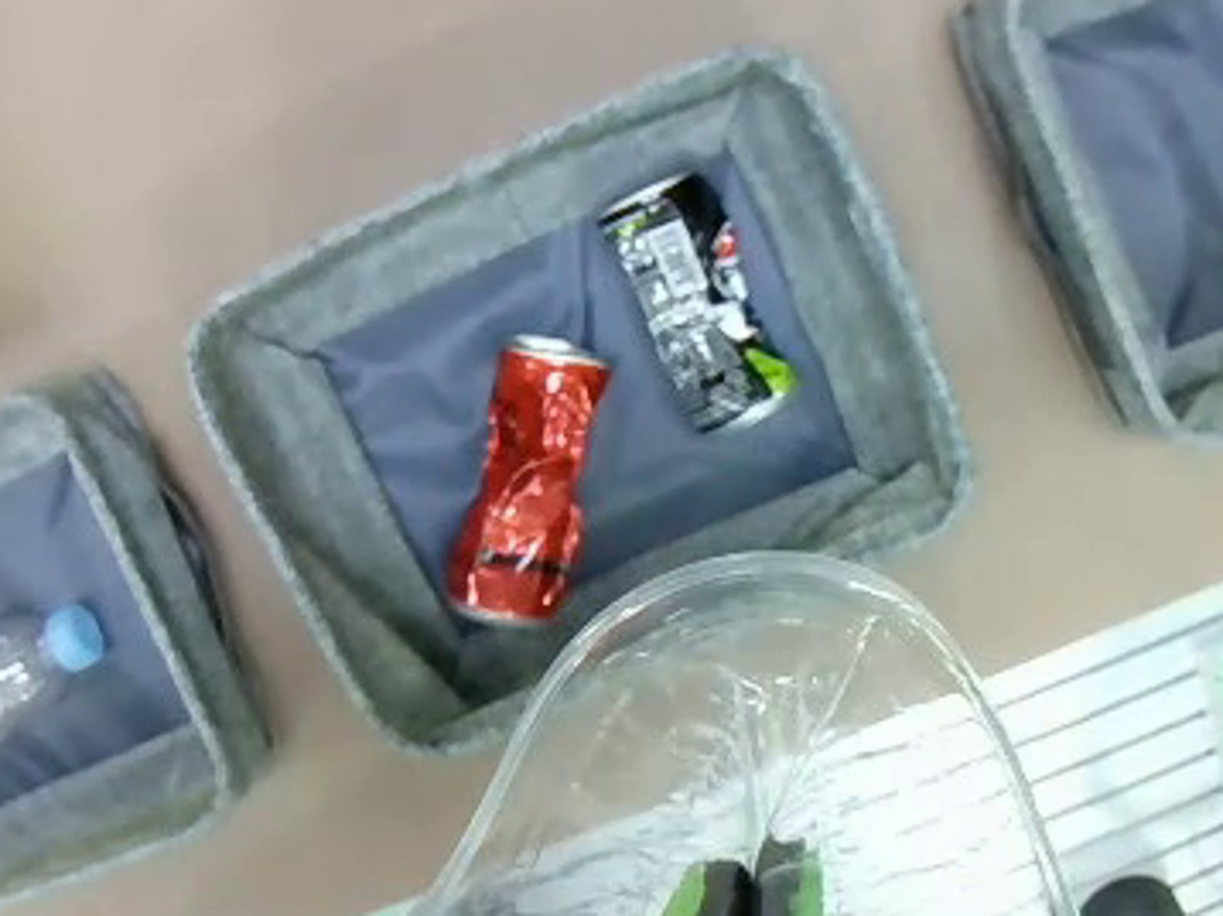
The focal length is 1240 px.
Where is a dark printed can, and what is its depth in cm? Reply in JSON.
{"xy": [671, 234], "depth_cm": 50.4}
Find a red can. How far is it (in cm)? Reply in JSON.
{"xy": [510, 555], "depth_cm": 54.5}
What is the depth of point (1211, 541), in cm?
59.5
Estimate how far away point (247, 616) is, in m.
0.601
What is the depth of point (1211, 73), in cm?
52.2
